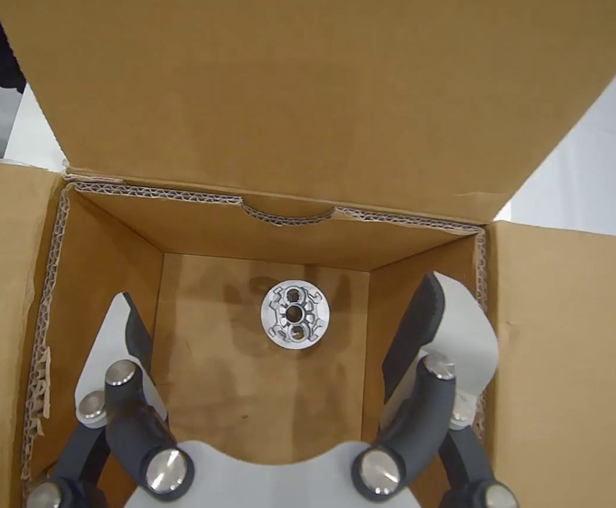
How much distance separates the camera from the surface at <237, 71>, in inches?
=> about 3.9 in
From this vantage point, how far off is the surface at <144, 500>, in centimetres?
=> about 5.0 cm
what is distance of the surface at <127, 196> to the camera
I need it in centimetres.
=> about 14.2 cm
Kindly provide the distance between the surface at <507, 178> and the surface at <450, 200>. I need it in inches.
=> about 1.1 in
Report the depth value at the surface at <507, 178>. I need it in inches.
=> about 5.6 in
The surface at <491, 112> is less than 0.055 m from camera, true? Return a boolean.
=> false
